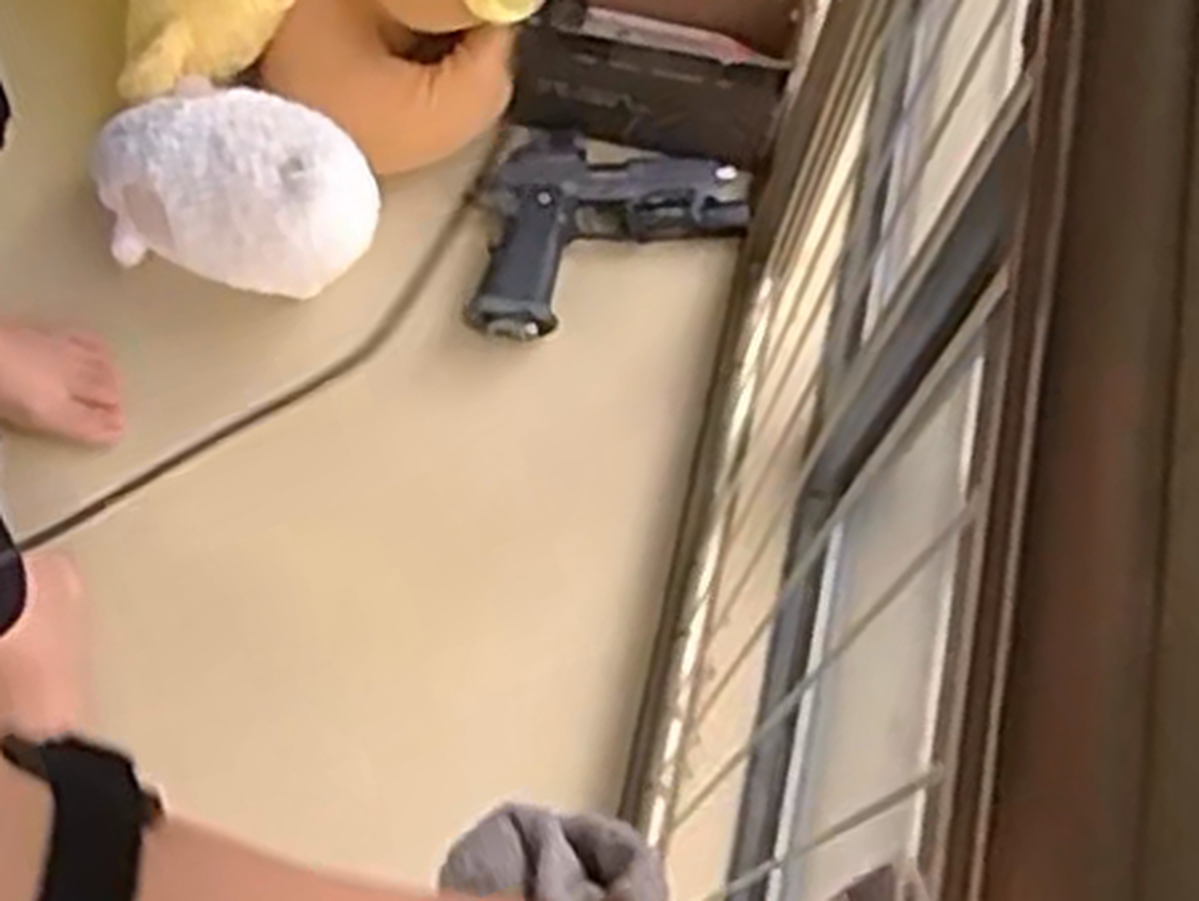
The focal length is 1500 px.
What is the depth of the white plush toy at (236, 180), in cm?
109.2
